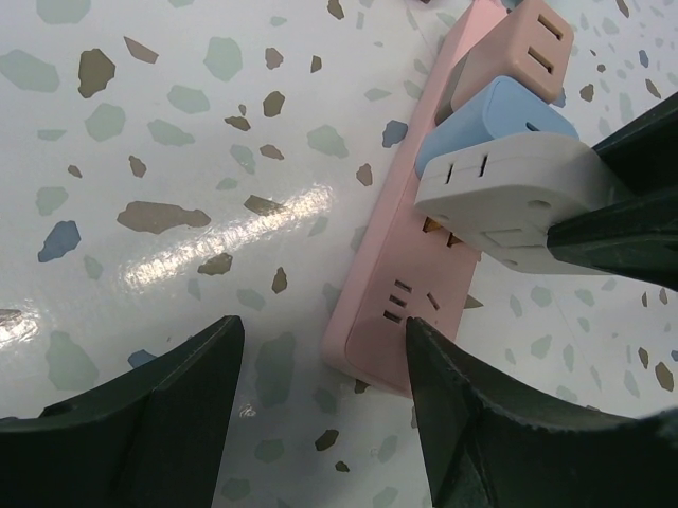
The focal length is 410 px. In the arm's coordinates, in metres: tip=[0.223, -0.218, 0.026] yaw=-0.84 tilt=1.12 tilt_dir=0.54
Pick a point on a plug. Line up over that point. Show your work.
Plug: at (498, 193)
Spot straight below the gripper: (306, 329)
Gap right in the image ≈ 0.028 m
Gap up in the image ≈ 0.031 m
Image right, in the arm's axes = (cos(yaw), sin(yaw)) = (cos(-0.84), sin(-0.84)) = (0.667, -0.745)
Image up, in the arm's axes = (-sin(yaw), cos(yaw)) = (0.745, 0.667)
Move = gap right * image right + gap up * image up = 0.028 * (0.667, -0.745) + 0.031 * (0.745, 0.667) = (0.042, 0.000) m
New position = tip + move = (0.223, -0.218) + (0.042, 0.000) = (0.265, -0.218) m
Length of the move = sqrt(0.042^2 + 0.000^2) = 0.042 m
Lined up already (within 0.02 m)? 0.042 >= 0.02, so no
